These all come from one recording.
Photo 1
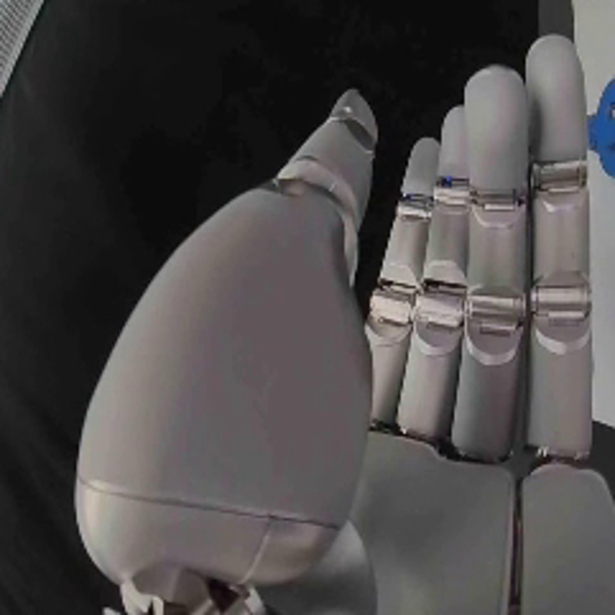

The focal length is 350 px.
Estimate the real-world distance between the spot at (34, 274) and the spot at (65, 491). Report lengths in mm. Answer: 405 millimetres.
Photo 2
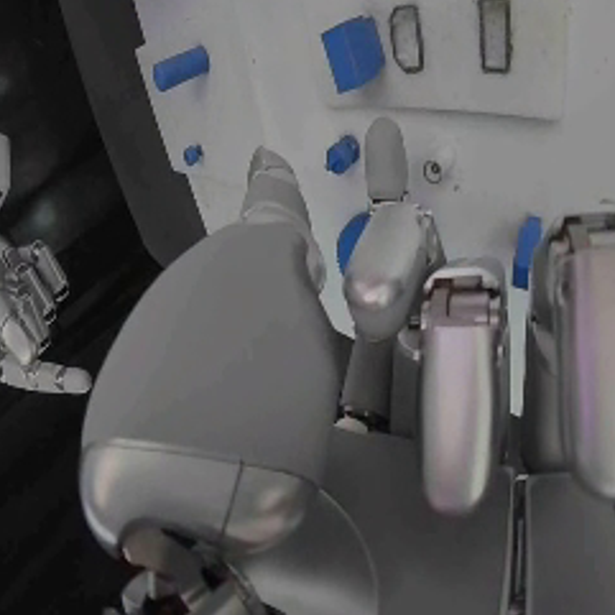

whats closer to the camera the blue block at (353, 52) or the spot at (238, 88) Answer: The blue block at (353, 52).
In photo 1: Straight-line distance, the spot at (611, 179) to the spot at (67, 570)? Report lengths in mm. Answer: 1082 millimetres.
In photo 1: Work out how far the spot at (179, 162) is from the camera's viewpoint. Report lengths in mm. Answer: 623 millimetres.
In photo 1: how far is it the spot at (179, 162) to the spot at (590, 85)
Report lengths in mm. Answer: 649 millimetres.
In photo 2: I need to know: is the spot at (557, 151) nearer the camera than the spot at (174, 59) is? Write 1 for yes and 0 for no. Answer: 1
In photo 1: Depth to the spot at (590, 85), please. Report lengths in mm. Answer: 178 millimetres.
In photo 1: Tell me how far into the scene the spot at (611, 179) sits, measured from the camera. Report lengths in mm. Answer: 154 millimetres.
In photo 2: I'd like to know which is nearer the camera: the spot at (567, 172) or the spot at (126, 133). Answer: The spot at (567, 172).
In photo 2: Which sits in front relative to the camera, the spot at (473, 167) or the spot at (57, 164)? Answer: The spot at (473, 167).
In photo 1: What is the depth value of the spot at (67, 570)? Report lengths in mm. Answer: 662 millimetres.
